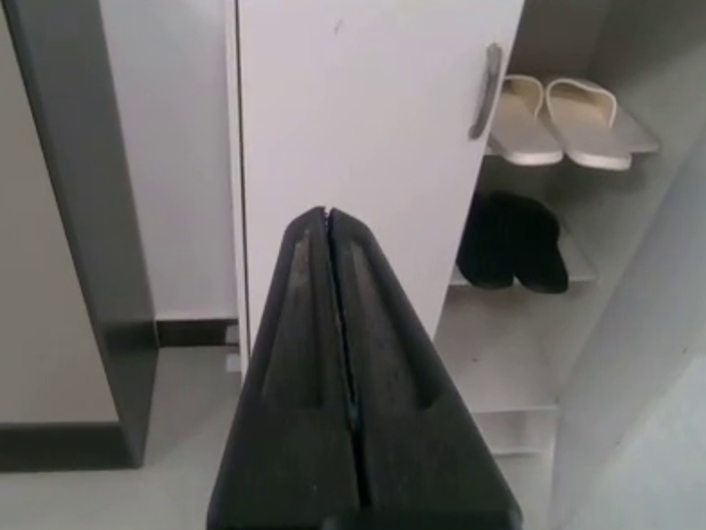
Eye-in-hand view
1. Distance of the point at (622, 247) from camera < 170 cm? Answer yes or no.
yes
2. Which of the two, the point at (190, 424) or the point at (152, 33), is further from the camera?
the point at (190, 424)
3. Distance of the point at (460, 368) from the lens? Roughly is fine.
~94 cm
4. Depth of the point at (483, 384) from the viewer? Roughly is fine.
~94 cm
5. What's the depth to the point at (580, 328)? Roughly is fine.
~85 cm
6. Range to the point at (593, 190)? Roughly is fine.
~82 cm
